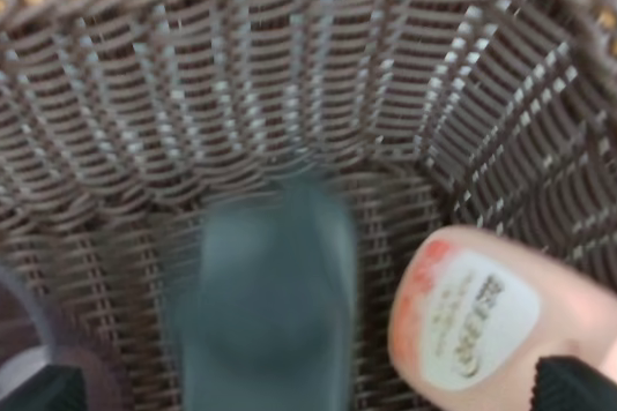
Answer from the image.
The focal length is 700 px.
the brown basket located at [461, 73] forward distance from tips along the gripper's pointing direction:
4.9 inches
required lateral move for the brown basket located at [461, 73]:
Right
the brown basket located at [461, 73] vert. offset from the gripper's centerline, wrist cam:
Up by 1.1 inches
